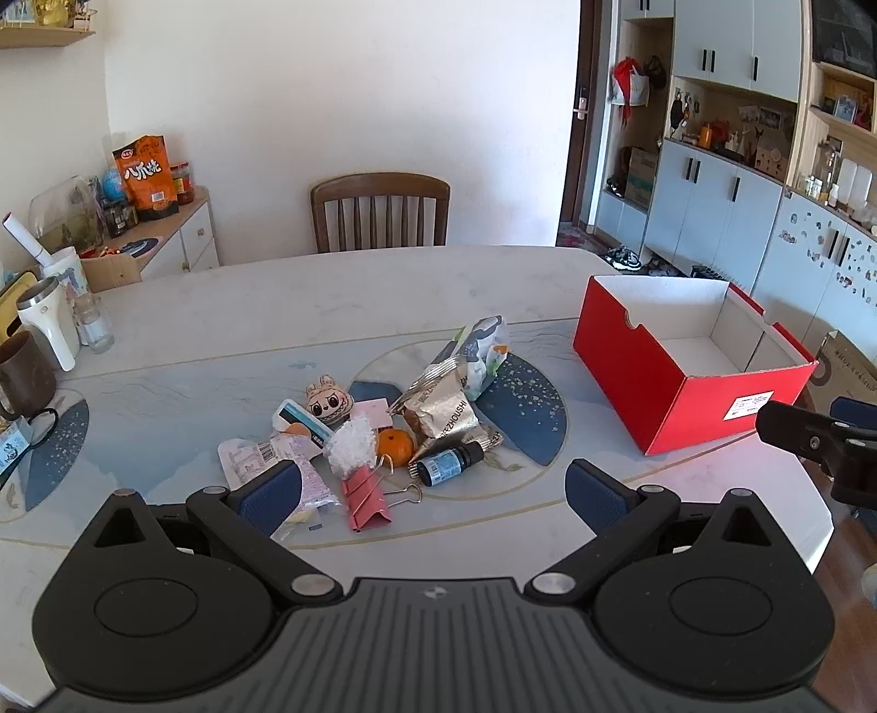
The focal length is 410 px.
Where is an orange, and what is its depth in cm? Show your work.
Pixel: (394, 444)
Opposite edges: (395, 429), (395, 467)
Span in the image = 467 - 429 = 38 px
Actual span ≈ 3.5 cm
Distance = focal length × actual span / span in the image = 410 × 3.5 / 38 = 37.8 cm
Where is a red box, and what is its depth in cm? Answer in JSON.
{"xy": [713, 379], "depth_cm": 32.7}
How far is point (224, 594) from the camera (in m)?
0.05
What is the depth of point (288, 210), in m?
1.27
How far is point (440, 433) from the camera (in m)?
0.37
